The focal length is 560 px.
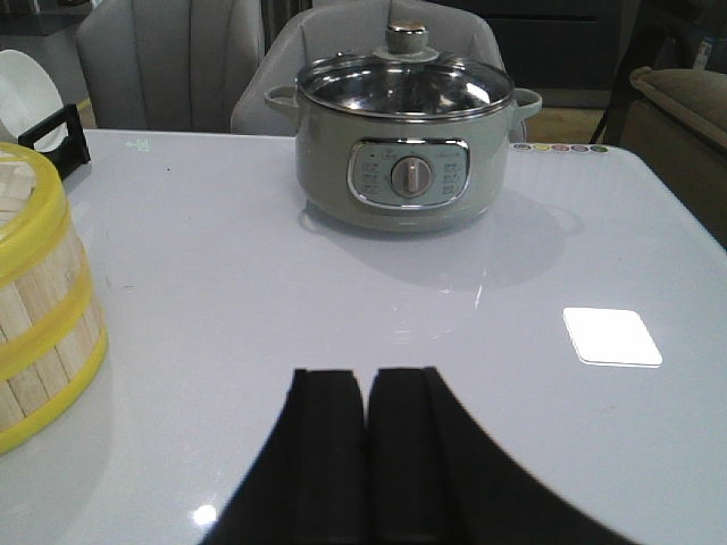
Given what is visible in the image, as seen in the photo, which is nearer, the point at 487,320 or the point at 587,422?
the point at 587,422

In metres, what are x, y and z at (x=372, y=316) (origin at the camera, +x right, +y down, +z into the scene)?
(0.011, 0.051, 0.500)

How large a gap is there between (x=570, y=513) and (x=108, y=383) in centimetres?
42.4

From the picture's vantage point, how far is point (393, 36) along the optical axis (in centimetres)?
59.0

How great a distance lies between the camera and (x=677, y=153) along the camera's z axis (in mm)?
1351

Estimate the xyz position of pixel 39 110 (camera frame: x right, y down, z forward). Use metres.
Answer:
(-0.404, -0.188, 0.712)

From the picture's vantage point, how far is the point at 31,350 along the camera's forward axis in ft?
1.22

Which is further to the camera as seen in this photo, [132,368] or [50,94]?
[50,94]

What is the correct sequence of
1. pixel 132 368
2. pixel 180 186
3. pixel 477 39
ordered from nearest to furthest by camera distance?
1. pixel 132 368
2. pixel 180 186
3. pixel 477 39

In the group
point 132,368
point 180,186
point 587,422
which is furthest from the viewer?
point 180,186

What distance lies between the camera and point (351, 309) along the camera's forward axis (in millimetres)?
508

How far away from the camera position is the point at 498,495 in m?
0.08

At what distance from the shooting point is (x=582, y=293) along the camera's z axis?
0.54 metres

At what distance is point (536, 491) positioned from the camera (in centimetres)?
7.8

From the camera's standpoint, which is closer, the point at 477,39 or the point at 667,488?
the point at 667,488

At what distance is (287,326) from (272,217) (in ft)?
0.65

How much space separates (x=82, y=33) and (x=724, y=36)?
1660mm

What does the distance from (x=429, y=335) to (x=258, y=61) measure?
100.6 cm

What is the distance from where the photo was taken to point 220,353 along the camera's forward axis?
46.0cm

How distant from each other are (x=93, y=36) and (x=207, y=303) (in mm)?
1122

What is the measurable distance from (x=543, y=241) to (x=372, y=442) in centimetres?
56.1

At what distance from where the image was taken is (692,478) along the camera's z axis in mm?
371

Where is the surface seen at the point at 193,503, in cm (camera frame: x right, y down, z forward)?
(-10.3, 15.1, 35.0)
